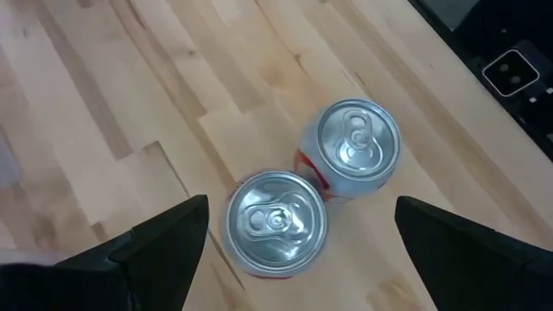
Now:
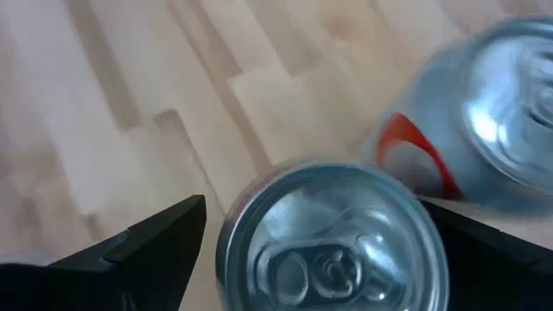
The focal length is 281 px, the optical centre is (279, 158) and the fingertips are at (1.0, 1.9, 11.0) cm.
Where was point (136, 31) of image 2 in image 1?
[123, 83]
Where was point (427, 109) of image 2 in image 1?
[309, 147]
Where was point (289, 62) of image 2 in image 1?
[241, 104]
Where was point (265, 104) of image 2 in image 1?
[225, 135]
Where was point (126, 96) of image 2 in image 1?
[119, 132]
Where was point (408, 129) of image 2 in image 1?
[303, 154]
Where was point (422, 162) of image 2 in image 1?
[312, 172]
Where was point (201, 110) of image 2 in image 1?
[178, 140]
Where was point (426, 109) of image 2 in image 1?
[308, 147]
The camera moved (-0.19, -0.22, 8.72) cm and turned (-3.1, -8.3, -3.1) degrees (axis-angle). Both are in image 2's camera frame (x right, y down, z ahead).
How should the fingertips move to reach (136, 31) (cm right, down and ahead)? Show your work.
In image 1: (123, 83)
Lens distortion: small
Corrected for the turn = (123, 83) rotated by (3.1, 8.3, 3.1) degrees = (175, 65)
Parallax in x = 175 − 136 = 39 px
Pixels from centre = 175 − 279 = -104 px
Depth = (focal length × move right − pixels from centre × move ahead) ÷ parallax = (281 × (-0.19) − (-104) × 8.72) ÷ 39 = (-53.39 − (-906.88)) ÷ 39 = 853.49 ÷ 39 = 21.9 cm
Right of the camera ≈ -11.3 cm
Down from the camera ≈ -10.0 cm
From the fingertips = (right, down, depth) − fingertips = (-11.3, -10.0, 21.9) − (1.0, 1.9, 11.0) = (-12.3, -11.9, 10.9) cm
Between the fingers? no
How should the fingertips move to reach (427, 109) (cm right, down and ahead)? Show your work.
In image 1: (309, 147)
Lens distortion: small
Corrected for the turn = (309, 147) rotated by (3.1, 8.3, 3.1) degrees = (352, 134)
Parallax in x = 352 − 427 = -75 px
Pixels from centre = 352 − 279 = 73 px
Depth = (focal length × move right − pixels from centre × move ahead) ÷ parallax = (281 × (-0.19) − 73 × 8.72) ÷ (-75) = (-53.39 − 636.56) ÷ (-75) = -689.95 ÷ (-75) = 9.2 cm
Right of the camera = (x − centre x) × depth ÷ focal length = (427 − 279) × 9.2 ÷ 281 = 4.8 cm
Down from the camera = (y − centre y) × depth ÷ focal length = (109 − 158) × 9.2 ÷ 281 = -1.6 cm
From the fingertips = (right, down, depth) − fingertips = (4.8, -1.6, 9.2) − (1.0, 1.9, 11.0) = (3.8, -3.5, -1.8) cm
Between the fingers? no
